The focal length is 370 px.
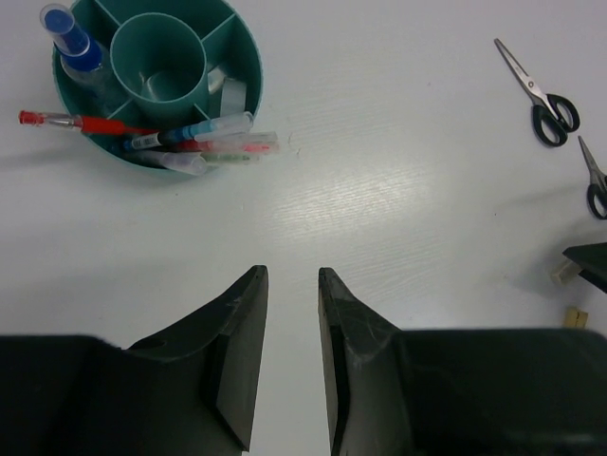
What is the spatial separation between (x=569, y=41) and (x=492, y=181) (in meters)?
0.219

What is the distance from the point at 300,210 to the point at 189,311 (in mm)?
154

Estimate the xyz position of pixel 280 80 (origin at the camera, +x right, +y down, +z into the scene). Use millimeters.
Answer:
(-28, -161, 391)

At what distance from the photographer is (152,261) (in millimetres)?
365

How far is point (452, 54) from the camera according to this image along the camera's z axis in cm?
43.8

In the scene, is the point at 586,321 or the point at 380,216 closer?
the point at 380,216

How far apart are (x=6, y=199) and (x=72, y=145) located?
7.5 centimetres

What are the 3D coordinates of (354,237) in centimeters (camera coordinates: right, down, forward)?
(5.3, 0.4, 41.3)

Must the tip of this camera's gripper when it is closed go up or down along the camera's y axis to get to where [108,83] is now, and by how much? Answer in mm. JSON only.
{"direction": "up", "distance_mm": 122}

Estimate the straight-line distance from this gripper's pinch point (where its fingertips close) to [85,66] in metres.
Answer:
0.202

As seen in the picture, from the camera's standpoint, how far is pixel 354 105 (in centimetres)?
41.0

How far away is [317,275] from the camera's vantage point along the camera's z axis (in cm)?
40.4

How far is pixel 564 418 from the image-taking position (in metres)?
0.030

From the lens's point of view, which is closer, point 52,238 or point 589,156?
point 52,238

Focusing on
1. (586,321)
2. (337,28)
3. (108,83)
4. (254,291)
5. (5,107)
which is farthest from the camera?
(586,321)

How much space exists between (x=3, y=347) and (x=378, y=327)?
6.7cm

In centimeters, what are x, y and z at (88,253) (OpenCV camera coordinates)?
(-20.8, 1.9, 35.2)

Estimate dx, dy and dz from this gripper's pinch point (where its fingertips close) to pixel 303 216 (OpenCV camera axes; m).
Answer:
(0.003, -0.034, 0.250)

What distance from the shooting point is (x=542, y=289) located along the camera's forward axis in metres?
0.472

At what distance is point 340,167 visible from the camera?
40.8cm

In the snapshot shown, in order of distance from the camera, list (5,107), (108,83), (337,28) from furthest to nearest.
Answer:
(337,28) → (5,107) → (108,83)

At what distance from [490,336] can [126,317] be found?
1.267ft

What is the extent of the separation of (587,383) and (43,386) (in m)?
0.047

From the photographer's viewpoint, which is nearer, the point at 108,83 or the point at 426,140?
the point at 108,83

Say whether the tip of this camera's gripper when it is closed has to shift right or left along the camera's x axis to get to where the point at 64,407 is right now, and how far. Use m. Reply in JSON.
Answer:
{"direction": "left", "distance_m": 0.016}

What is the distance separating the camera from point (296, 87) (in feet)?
1.296

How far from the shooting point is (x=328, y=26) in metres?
0.403
